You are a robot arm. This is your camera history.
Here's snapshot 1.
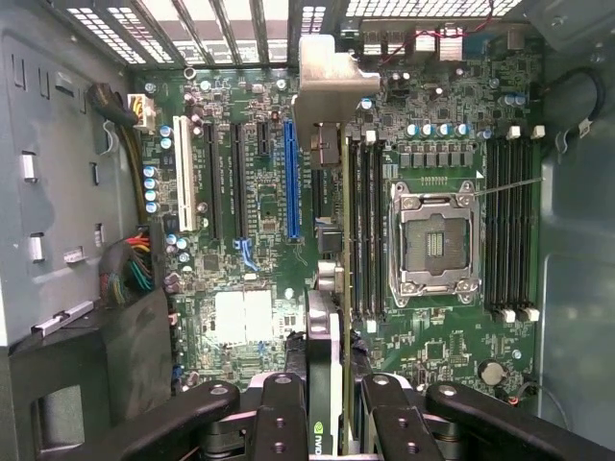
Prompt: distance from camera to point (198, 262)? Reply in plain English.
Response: 301 mm or so.

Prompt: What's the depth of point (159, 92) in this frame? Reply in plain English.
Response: I'd estimate 288 mm.

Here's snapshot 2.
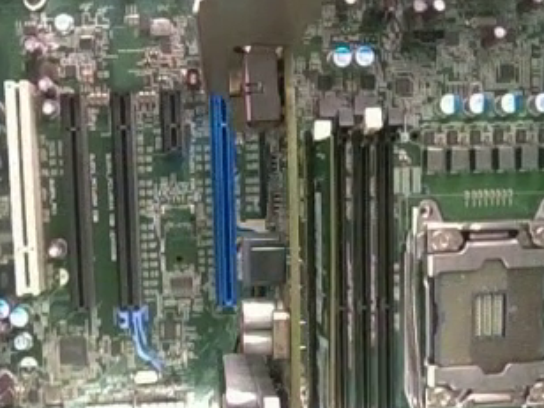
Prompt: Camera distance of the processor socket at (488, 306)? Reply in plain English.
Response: Looks like 310 mm.

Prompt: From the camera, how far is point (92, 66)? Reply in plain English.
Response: Roughly 287 mm.

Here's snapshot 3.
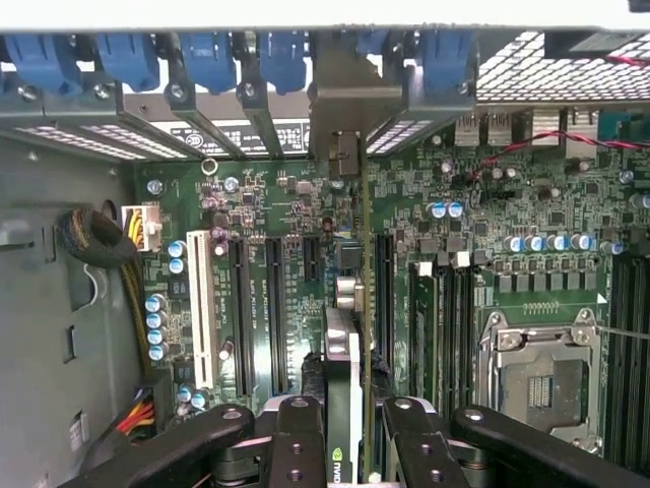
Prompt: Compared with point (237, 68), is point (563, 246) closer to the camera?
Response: nope

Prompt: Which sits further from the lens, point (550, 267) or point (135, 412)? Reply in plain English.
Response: The farther one is point (550, 267).

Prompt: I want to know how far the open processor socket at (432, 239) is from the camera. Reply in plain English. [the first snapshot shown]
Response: About 309 mm from the camera.

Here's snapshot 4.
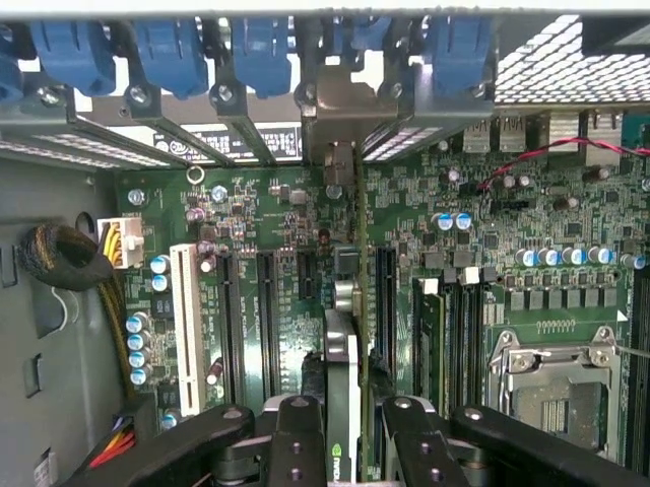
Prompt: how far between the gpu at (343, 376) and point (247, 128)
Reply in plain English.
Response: Best guess: 85 mm.

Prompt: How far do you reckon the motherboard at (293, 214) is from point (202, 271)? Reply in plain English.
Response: It comes to 55 mm.

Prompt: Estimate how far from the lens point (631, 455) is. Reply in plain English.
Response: The camera is 227 mm from point (631, 455).

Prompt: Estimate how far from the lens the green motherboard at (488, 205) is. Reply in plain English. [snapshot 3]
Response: It's 229 mm away.

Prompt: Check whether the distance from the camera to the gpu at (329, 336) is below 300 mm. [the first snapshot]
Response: yep

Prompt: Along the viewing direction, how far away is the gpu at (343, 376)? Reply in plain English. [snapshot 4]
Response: The gpu at (343, 376) sits about 134 mm away.

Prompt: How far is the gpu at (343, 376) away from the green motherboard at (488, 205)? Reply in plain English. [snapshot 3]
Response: Approximately 148 mm.

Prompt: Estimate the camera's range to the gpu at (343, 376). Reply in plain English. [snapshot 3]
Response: The gpu at (343, 376) sits about 131 mm away.

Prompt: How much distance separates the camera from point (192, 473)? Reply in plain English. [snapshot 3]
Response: Its depth is about 87 mm.

